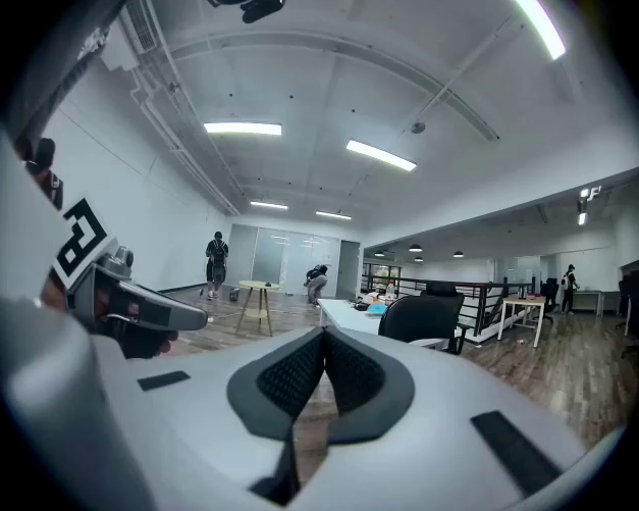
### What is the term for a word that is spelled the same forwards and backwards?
A palindrome.

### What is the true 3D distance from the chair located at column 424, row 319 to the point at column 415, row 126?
7.4 ft

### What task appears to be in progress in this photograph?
No clear task; the gripper appears empty.

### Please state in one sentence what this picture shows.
The picture shows a wide-angle view from a gripper looking out over a bright indoor workspace with tables, black chairs and a few people in the background.

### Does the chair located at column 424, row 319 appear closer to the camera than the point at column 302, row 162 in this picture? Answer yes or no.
Yes

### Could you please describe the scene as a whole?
A pale gripper with dark, textured fingers occupies the foreground, and another device bearing a black-and-white square marker is visible on the left. Beyond them is a white-walled room with a wooden floor, a small round table, a white desk and black chairs. Several people are in the background, and dark railings separate part of the space on the right.

